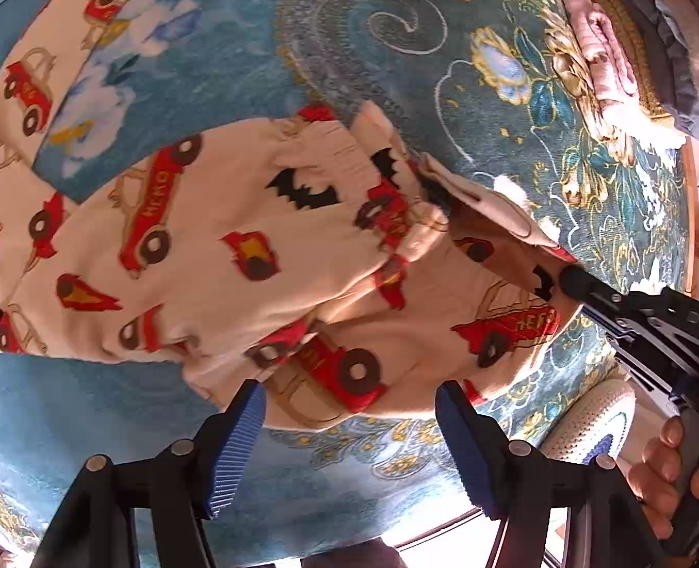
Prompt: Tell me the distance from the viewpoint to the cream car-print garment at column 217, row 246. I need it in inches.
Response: 5.8

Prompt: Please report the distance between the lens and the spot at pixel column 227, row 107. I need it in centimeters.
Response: 15.0

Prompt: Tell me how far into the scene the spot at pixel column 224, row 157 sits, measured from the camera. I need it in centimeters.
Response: 15.3

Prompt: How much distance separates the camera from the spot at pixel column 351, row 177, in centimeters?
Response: 16.2

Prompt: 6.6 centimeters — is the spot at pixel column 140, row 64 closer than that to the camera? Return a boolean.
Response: False

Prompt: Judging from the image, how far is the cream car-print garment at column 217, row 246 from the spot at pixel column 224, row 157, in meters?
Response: 0.051

